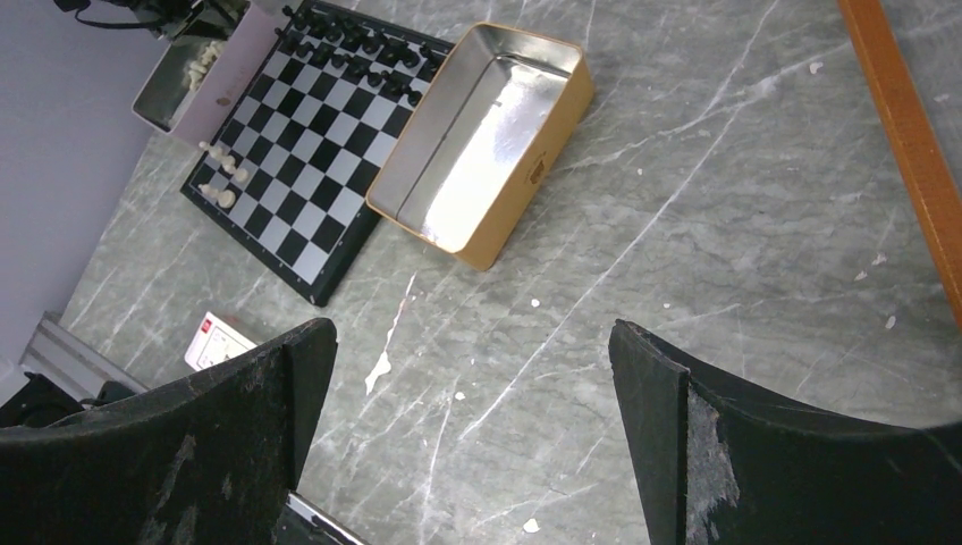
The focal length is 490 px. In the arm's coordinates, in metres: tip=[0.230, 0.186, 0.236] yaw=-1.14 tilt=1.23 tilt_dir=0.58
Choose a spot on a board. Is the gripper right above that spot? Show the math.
Board: pixel (309, 133)
Where the gripper would land: (606, 393)
Offset right in the picture ≈ -0.288 m
Offset up in the picture ≈ 0.276 m
Picture right, in the arm's axes = (cos(yaw), sin(yaw)) = (cos(-1.14), sin(-1.14)) = (0.418, -0.909)
Picture up, in the arm's axes = (-sin(yaw), cos(yaw)) = (0.909, 0.418)
Move = offset right × picture right + offset up × picture up = -0.288 × (0.418, -0.909) + 0.276 × (0.909, 0.418) = (0.131, 0.377) m
New position = tip + move = (0.230, 0.186) + (0.131, 0.377) = (0.361, 0.563) m
Length of the move = √(0.131² + 0.377²) = 0.399 m
Lined up (within 0.02 m)? 0.399 ≥ 0.02, so no
